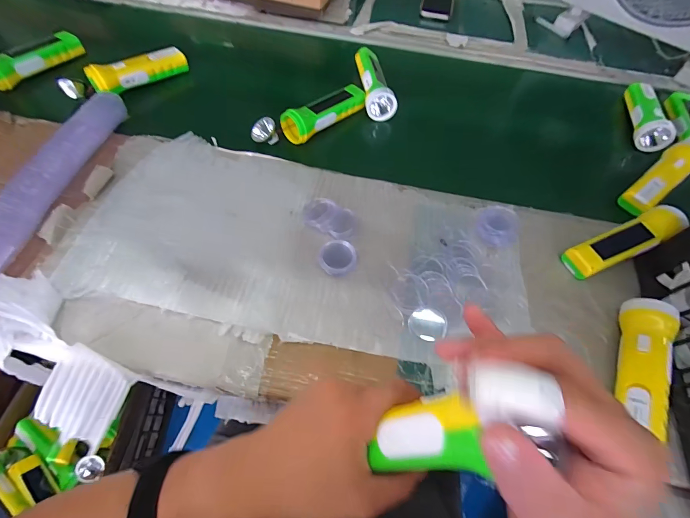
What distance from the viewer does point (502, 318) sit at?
40.8 centimetres

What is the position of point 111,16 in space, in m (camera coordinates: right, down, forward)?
(-0.545, -0.566, 0.777)

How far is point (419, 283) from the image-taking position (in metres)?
0.428

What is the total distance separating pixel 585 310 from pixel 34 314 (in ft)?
2.153

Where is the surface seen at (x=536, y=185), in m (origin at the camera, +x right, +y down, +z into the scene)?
(0.614, -0.237, 1.067)

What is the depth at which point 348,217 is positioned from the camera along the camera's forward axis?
466 millimetres

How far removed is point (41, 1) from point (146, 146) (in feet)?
2.091

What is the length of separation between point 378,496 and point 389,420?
0.157ft

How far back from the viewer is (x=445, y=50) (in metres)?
0.721

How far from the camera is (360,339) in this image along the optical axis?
39.3 centimetres

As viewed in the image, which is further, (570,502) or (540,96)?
(540,96)

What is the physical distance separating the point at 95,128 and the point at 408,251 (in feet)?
1.625

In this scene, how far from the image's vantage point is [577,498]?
12.6 cm

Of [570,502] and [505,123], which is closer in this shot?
[570,502]

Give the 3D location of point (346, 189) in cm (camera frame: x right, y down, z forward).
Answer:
(0.2, -10.5, 50.3)

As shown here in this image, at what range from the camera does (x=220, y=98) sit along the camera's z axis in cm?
102.8

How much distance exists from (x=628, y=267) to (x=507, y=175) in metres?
0.757

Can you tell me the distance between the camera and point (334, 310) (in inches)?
16.15

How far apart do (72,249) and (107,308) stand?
4.28 inches

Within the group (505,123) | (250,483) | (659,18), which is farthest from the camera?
(505,123)

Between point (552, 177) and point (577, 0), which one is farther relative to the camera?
point (552, 177)

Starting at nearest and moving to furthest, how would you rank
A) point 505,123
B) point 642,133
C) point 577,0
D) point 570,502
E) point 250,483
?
point 570,502 → point 250,483 → point 642,133 → point 577,0 → point 505,123

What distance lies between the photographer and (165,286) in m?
0.402
